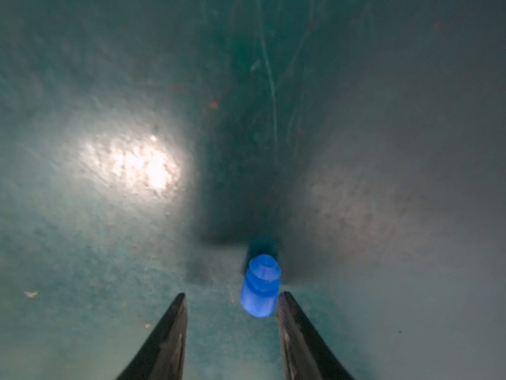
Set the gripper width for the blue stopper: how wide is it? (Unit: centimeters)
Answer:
1.5 centimeters
